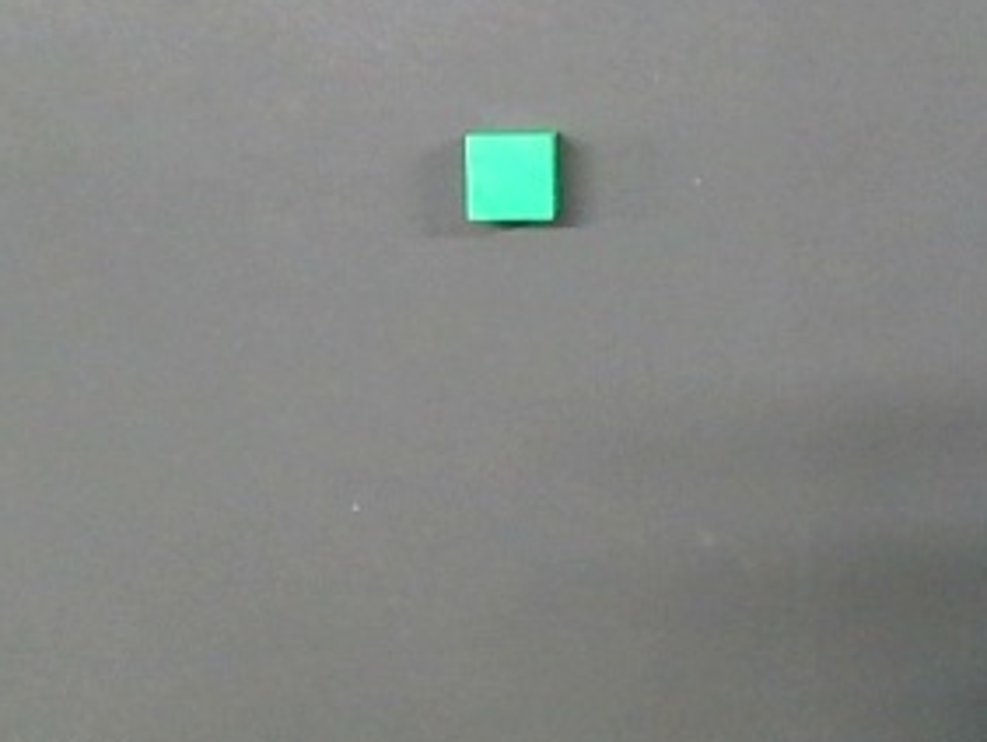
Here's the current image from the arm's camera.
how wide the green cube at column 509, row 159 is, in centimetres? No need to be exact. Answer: 4
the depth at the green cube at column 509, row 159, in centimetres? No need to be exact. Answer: 55
